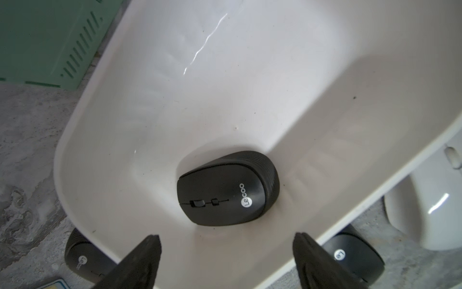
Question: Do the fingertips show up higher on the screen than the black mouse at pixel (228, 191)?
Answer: no

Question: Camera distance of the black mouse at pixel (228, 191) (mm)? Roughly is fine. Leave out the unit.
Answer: 136

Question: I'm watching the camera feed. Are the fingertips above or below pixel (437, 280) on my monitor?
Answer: above

